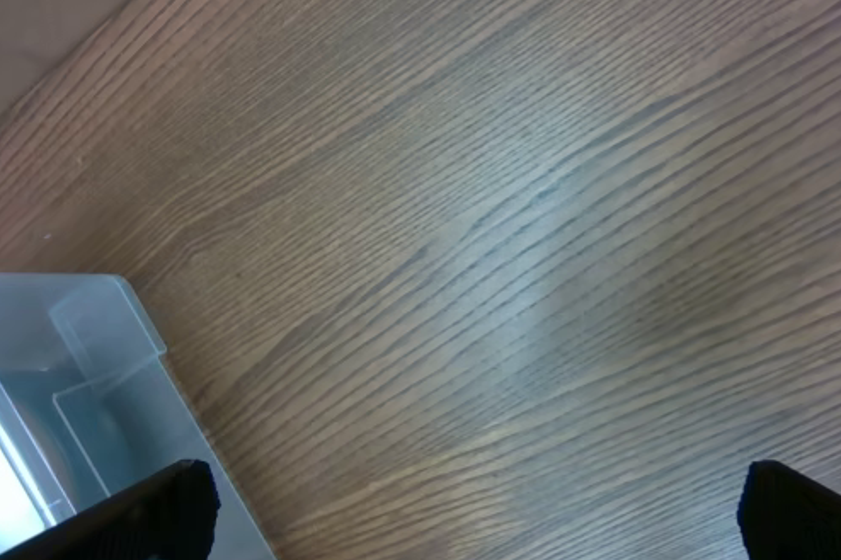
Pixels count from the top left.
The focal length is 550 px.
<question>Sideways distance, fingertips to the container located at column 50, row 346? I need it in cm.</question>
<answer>Looks like 28.0 centimeters left.</answer>
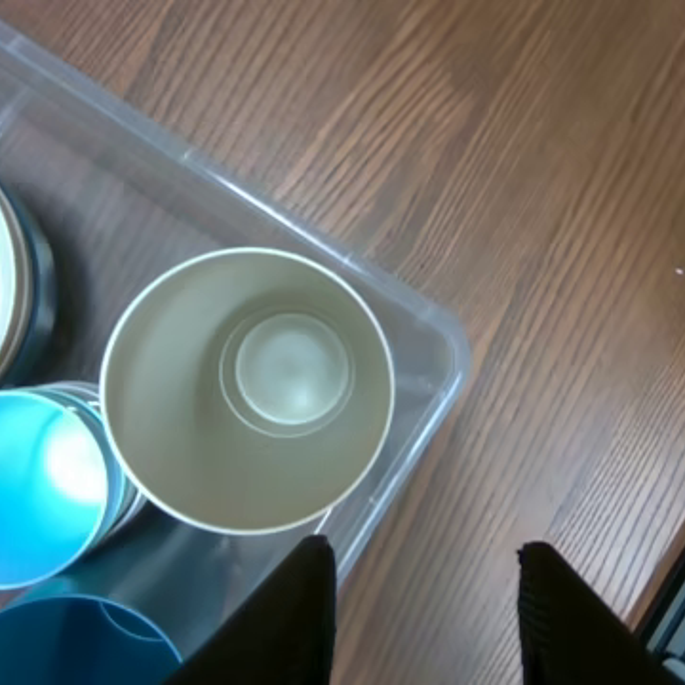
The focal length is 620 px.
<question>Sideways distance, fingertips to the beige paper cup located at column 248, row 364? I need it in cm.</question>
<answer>Looks like 11.4 centimeters left.</answer>
